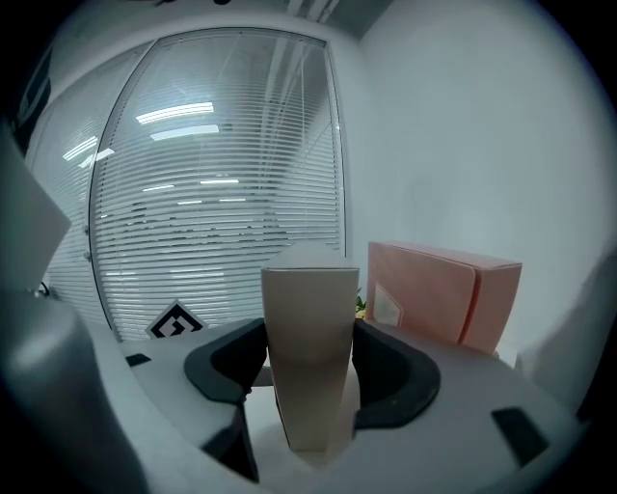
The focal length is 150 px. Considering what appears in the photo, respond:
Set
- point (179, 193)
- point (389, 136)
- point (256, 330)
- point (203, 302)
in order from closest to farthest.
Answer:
point (256, 330), point (179, 193), point (203, 302), point (389, 136)

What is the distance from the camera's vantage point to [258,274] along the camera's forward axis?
507mm

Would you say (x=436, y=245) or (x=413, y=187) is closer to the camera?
(x=436, y=245)

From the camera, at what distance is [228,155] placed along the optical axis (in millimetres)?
427

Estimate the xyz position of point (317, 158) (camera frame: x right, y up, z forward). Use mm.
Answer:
(32, 370, 554)

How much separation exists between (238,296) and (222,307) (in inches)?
2.99

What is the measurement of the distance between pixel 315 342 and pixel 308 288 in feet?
0.111

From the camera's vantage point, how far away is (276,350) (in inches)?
2.94

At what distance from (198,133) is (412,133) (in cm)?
88.0

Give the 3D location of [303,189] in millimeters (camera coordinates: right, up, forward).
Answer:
(-27, 225, 545)

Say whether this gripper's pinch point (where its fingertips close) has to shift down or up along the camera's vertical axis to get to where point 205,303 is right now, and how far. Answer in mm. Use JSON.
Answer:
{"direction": "down", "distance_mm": 149}

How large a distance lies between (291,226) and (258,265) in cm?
18.8

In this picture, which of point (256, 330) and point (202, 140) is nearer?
point (256, 330)

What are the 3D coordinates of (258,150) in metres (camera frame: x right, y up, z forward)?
(-0.188, 0.359, 0.464)

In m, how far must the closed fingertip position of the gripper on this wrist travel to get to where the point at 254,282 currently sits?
0.446

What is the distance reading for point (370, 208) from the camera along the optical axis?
23.50 inches

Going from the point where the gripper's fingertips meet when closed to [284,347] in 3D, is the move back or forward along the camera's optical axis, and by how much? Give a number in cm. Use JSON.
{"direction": "back", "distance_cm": 3.2}

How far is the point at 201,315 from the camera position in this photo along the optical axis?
439mm

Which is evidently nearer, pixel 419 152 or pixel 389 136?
pixel 419 152

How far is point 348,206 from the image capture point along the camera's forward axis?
0.561 meters

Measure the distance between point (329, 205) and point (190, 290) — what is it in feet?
2.058

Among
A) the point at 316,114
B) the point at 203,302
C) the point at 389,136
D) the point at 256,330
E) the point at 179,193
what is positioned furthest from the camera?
the point at 389,136

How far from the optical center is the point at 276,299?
7.1 centimetres

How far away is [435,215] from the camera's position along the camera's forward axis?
1.542 ft

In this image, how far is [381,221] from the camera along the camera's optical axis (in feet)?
2.052

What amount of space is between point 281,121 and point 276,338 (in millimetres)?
700

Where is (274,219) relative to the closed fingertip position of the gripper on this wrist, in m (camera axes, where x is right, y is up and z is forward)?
(-0.122, 0.154, 0.408)
